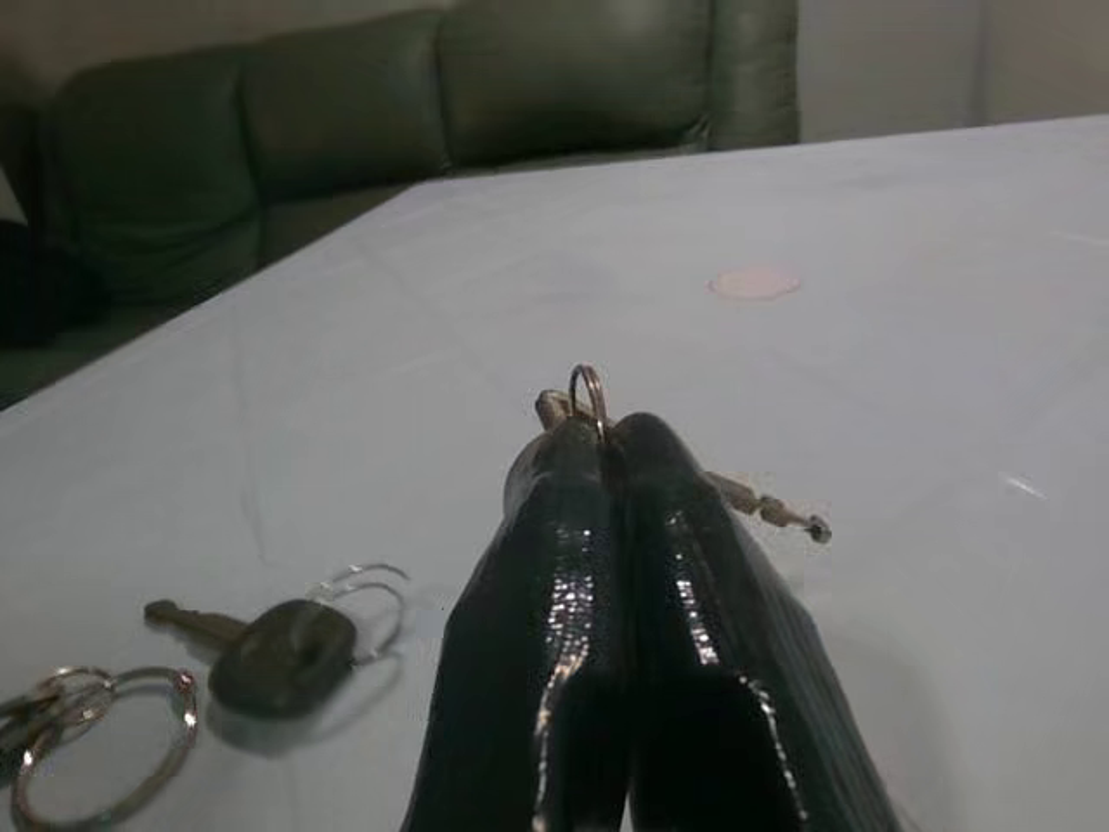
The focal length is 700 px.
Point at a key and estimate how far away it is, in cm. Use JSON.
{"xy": [286, 659], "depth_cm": 17.3}
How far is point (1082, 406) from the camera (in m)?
0.231
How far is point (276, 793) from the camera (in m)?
0.153
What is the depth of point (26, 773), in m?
0.166
